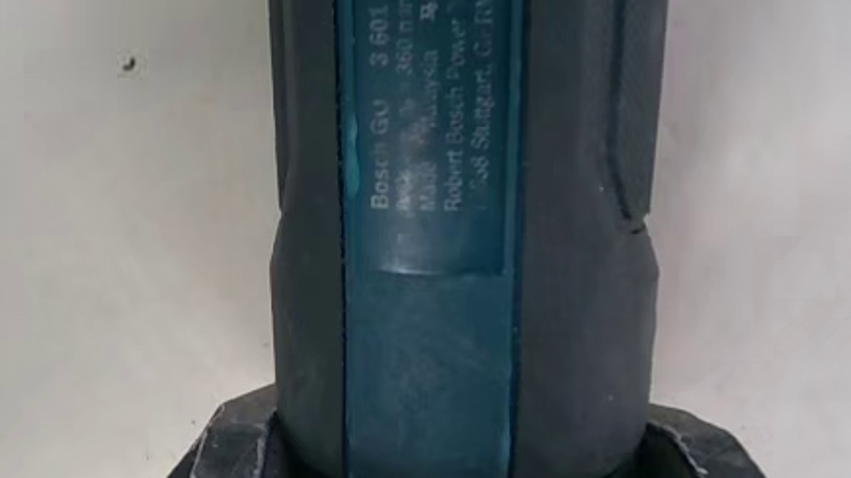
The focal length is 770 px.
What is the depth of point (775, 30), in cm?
8.9
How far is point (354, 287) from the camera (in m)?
0.067
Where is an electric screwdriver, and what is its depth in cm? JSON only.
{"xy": [469, 8], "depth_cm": 5.9}
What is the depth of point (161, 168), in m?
0.101
